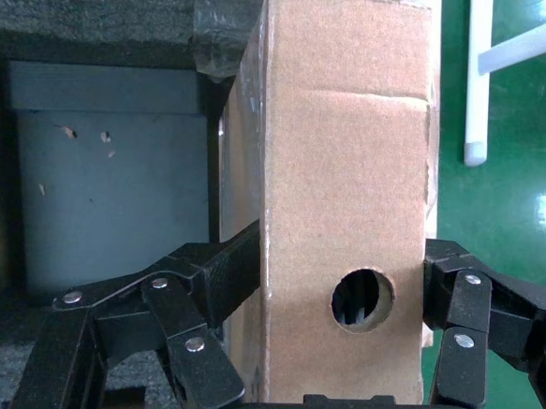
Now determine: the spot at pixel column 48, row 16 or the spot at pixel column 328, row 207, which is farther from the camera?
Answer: The spot at pixel column 48, row 16 is farther.
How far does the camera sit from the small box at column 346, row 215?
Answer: Close to 11.9 cm.
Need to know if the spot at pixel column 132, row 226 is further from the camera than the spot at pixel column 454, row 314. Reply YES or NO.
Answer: YES
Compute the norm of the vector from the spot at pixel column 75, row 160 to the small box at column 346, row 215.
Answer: Around 33.5 cm.
